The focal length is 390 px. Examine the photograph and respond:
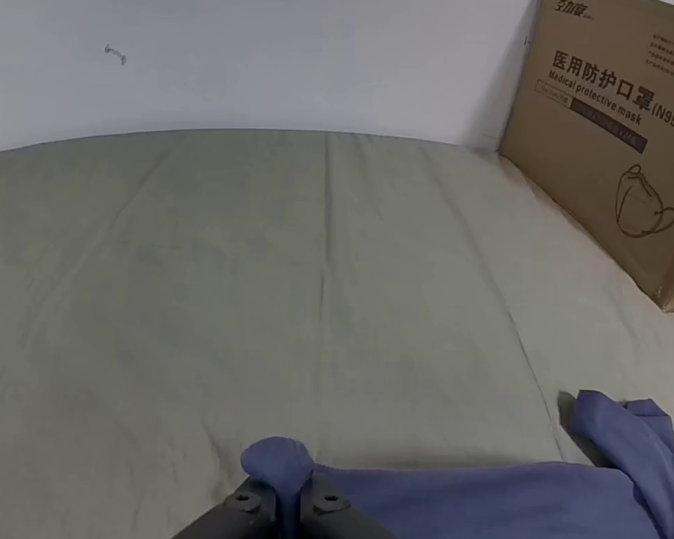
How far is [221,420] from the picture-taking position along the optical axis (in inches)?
10.49

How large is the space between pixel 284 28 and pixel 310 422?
73.5 cm

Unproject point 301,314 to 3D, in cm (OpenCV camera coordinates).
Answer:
(-3.4, 4.3, 36.9)

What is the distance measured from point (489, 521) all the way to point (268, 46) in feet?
2.714

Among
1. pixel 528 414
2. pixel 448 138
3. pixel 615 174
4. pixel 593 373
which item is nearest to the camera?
pixel 528 414

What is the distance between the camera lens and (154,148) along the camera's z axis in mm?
646

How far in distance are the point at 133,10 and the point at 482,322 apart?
796mm

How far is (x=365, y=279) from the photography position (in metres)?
0.428

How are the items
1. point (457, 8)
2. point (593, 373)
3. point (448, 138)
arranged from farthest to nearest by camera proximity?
point (448, 138), point (457, 8), point (593, 373)

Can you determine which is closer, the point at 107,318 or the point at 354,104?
the point at 107,318

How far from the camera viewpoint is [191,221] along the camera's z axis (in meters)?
0.466

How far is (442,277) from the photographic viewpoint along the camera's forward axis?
0.461 meters

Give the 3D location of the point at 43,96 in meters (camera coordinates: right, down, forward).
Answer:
(-0.594, -0.384, 0.613)

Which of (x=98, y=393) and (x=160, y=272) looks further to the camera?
(x=160, y=272)

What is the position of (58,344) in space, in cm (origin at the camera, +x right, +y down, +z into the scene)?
(-24.8, 6.3, 28.4)

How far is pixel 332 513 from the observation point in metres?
0.078

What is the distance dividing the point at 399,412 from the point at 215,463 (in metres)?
0.150

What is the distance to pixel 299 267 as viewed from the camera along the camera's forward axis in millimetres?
425

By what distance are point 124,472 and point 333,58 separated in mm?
812

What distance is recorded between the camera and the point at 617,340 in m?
0.434

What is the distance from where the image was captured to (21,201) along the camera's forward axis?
460 mm

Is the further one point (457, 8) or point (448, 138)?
point (448, 138)

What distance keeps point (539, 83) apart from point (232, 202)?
31.04 inches
